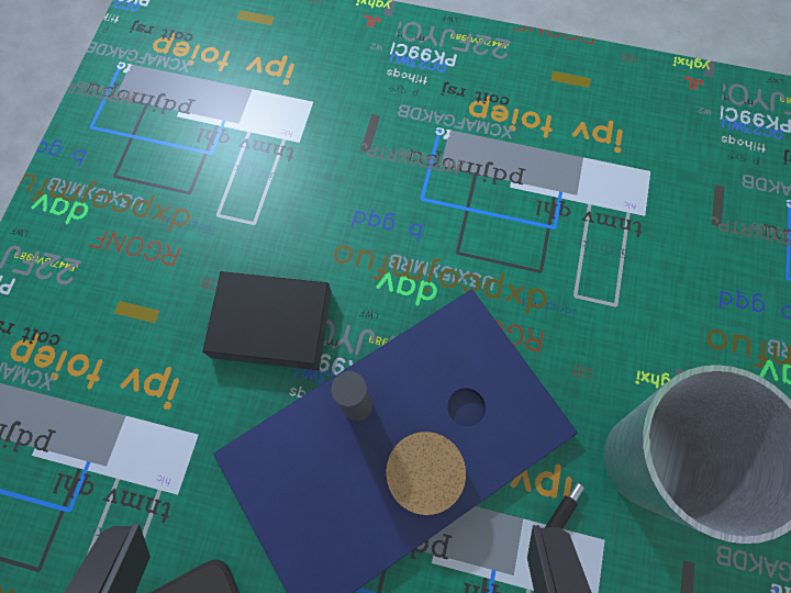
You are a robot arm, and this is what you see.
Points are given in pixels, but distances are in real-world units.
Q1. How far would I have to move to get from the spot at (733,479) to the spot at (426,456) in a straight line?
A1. 16.7 centimetres

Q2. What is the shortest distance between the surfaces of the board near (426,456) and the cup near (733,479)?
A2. 1.9 centimetres

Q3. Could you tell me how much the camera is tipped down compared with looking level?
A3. 72 degrees

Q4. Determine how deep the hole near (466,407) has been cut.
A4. 0.9 centimetres

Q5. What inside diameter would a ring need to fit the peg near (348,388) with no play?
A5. 1.8 centimetres

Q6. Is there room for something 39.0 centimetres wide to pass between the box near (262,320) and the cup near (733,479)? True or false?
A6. False

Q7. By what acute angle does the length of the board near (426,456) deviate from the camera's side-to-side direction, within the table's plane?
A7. 33 degrees

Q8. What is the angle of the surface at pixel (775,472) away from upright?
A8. 8 degrees

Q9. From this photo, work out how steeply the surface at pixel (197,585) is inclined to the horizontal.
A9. 0 degrees

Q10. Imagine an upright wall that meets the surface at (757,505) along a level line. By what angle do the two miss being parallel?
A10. 8 degrees

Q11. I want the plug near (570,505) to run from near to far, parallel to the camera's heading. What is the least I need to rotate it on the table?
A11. 38 degrees

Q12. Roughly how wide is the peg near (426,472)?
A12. 4.5 centimetres

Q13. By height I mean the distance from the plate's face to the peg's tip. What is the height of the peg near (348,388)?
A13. 6.7 centimetres

